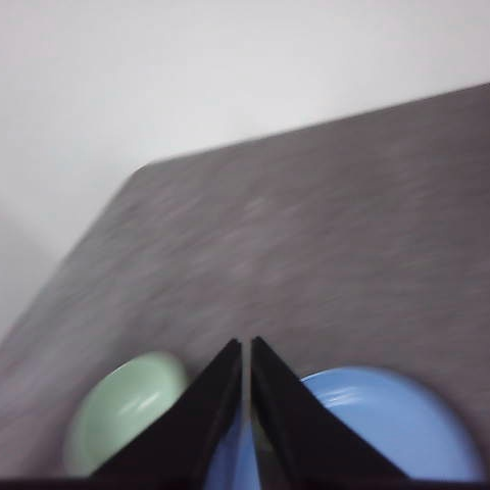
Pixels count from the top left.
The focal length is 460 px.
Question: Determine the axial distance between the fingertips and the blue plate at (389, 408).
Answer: around 21.3 cm

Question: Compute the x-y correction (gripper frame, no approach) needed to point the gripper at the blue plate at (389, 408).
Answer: 12.4 cm right; 20.3 cm down

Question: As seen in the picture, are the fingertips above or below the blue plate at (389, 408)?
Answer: above

